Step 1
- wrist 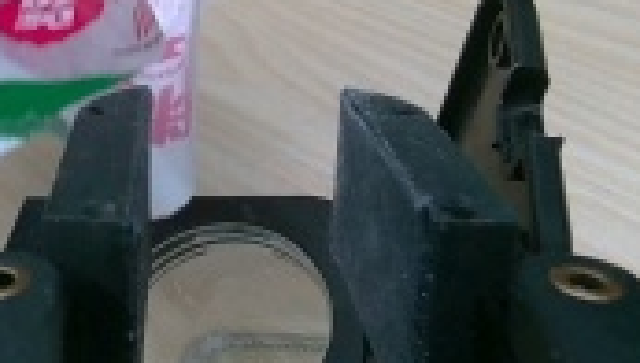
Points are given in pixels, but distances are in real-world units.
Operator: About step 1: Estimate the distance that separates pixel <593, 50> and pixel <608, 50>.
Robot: 0.5 centimetres.
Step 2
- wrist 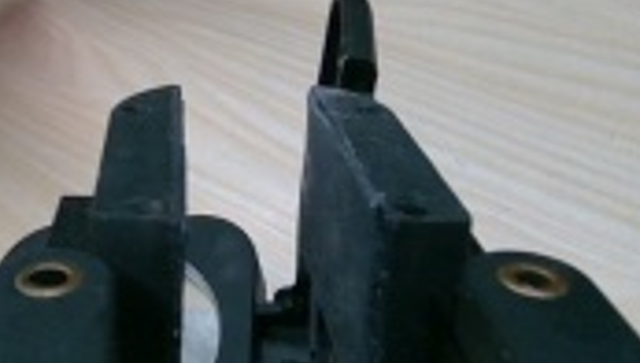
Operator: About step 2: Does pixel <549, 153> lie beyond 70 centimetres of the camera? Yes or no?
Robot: No.
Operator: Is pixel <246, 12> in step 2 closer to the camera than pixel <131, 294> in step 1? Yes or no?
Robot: No.
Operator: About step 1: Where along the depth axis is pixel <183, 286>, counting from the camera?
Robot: 23.5 centimetres.
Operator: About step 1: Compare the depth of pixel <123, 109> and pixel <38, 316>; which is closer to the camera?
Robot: Pixel <38, 316>.
